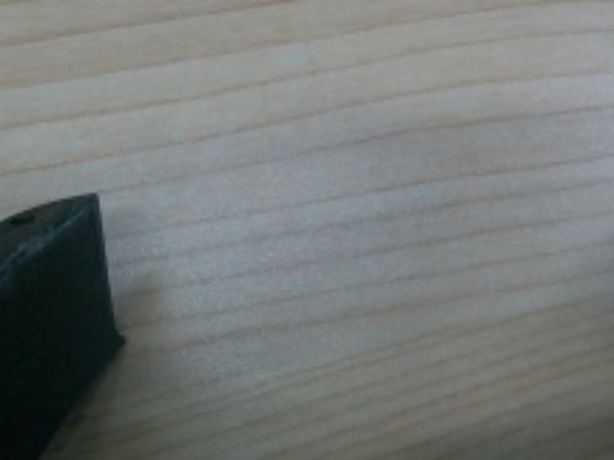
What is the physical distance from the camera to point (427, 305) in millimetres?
99

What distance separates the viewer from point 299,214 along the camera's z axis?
107 millimetres

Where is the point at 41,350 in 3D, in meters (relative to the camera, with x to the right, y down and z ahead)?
(-0.030, 0.014, 0.073)

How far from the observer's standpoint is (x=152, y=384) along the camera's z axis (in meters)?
0.097

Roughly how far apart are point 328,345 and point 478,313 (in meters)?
0.025

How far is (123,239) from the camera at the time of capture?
4.20 inches

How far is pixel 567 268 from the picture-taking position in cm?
10.0

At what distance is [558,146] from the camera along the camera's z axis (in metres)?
0.109

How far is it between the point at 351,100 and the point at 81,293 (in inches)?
2.36

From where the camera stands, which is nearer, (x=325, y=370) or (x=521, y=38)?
(x=325, y=370)

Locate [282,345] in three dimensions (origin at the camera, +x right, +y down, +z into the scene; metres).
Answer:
(-0.004, 0.018, 0.098)

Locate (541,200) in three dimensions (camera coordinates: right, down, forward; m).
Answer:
(0.041, -0.005, 0.105)

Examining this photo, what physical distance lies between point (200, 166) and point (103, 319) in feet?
0.117

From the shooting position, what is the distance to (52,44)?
4.84 inches

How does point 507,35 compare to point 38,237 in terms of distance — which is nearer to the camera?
point 38,237

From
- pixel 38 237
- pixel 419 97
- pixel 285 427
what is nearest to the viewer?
pixel 38 237

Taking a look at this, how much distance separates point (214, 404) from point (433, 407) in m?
0.033

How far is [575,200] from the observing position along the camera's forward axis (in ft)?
0.343

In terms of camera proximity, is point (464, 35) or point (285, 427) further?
point (464, 35)

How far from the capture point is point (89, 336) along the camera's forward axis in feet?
0.269

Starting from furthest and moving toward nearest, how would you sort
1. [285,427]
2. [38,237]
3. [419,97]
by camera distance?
1. [419,97]
2. [285,427]
3. [38,237]

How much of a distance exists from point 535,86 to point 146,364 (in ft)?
0.279
